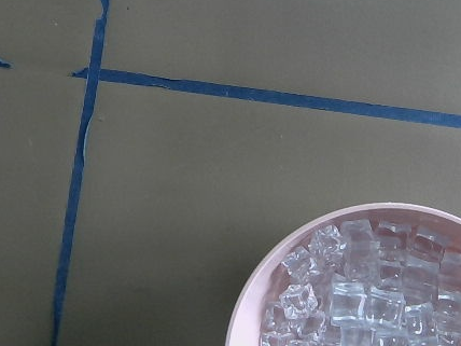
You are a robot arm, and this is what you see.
The real width of the ice seen at x=298, y=301 is roughly 2.4 centimetres.
